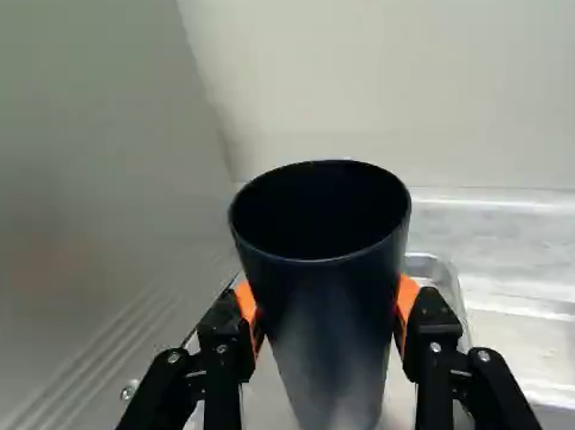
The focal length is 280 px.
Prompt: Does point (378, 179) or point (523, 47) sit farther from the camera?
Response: Point (523, 47) sits farther back.

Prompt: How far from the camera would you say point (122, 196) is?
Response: About 20.6cm.

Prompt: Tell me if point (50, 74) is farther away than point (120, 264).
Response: no

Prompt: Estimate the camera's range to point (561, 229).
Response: Point (561, 229) sits about 23.1cm away.

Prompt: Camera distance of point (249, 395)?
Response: Around 23.7cm.

